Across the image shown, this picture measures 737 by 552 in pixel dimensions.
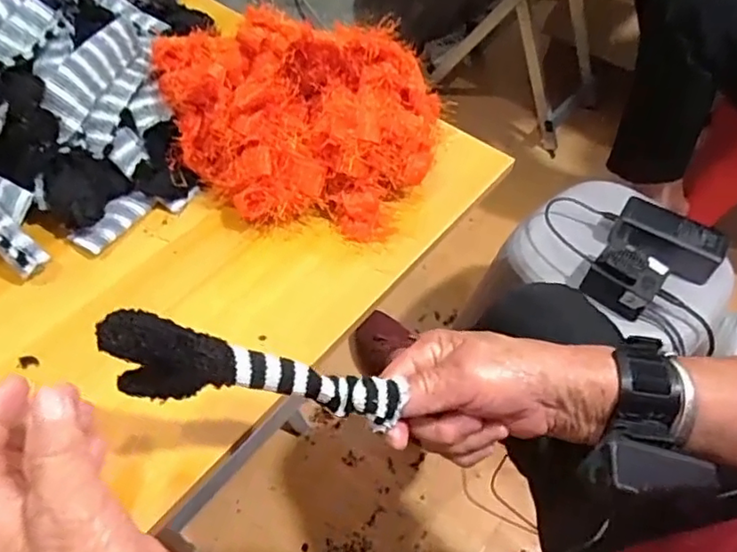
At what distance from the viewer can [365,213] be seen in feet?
1.60

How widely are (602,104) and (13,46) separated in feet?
4.09

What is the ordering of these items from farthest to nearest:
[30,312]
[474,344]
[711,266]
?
[711,266]
[30,312]
[474,344]

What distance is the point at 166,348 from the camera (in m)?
0.30

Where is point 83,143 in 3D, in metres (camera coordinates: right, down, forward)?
(-0.222, -0.103, 0.458)

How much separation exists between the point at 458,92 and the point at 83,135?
1079 mm

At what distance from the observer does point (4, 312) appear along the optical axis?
41.7 centimetres

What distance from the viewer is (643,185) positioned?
3.207 ft

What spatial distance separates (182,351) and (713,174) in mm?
946

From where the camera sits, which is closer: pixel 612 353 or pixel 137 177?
pixel 612 353

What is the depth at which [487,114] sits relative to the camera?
1.31 m

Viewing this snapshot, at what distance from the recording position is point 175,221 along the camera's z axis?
1.579 feet

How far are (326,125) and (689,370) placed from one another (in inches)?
11.79

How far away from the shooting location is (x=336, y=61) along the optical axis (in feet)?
1.56

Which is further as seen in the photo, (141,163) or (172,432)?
(141,163)

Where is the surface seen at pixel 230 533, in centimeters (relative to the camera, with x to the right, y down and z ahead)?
(-18.3, 34.2, 78.2)

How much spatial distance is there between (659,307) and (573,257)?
11.2cm

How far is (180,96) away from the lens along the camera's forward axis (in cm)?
46.6

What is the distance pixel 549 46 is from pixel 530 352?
3.676 feet

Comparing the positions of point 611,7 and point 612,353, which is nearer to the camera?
point 612,353

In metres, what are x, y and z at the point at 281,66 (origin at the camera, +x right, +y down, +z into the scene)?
(-0.068, -0.165, 0.464)

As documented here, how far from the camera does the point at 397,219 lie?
1.657ft

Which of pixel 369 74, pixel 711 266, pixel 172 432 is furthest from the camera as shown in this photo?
pixel 711 266
